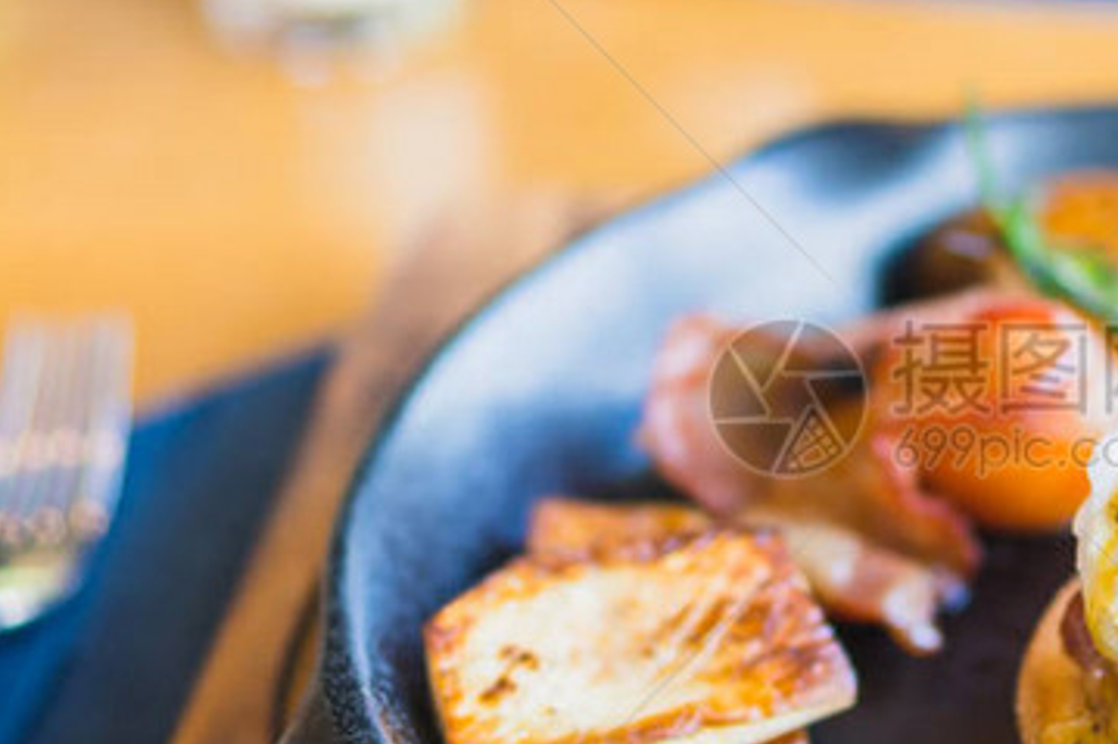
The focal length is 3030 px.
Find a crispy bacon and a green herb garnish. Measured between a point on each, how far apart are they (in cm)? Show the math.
Crispy bacon: pixel (833, 496), depth ≈ 50.8 cm
Green herb garnish: pixel (1097, 281), depth ≈ 53.5 cm
Offset in the image plane ≈ 5.9 cm
Depth offset = 53.5 - 50.8 = 2.7 cm
Total distance = sqrt(offset in the image plane^2 + depth offset^2) = sqrt(5.9^2 + 2.7^2) = 6.5 cm
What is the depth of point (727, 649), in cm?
46.0
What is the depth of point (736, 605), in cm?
46.6
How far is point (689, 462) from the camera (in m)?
0.510
